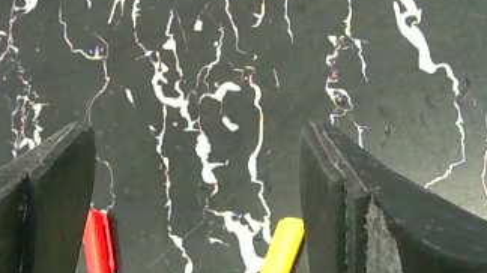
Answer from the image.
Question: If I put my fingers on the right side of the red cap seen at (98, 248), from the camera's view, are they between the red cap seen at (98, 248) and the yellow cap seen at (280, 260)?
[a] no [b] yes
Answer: [b]

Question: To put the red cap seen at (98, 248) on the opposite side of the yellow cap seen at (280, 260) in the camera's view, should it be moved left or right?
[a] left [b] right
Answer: [b]

